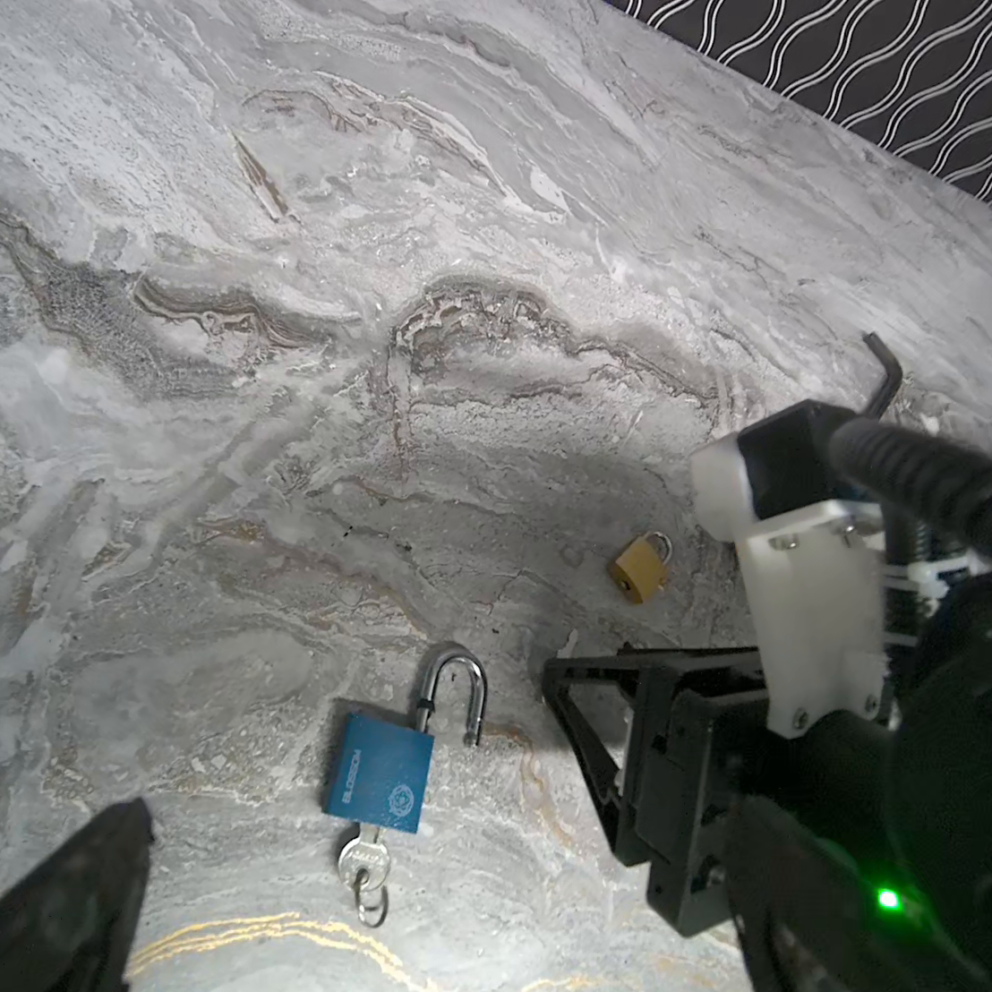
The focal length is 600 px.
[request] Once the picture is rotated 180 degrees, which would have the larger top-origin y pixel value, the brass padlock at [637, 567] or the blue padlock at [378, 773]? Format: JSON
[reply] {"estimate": "the brass padlock"}
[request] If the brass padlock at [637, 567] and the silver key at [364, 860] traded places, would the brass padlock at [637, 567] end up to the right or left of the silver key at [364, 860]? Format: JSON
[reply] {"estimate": "left"}
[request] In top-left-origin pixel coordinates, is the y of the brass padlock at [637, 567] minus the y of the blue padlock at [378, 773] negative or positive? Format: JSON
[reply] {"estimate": "negative"}
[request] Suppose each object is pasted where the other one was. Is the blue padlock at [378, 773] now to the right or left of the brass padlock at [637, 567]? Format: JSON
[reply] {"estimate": "right"}
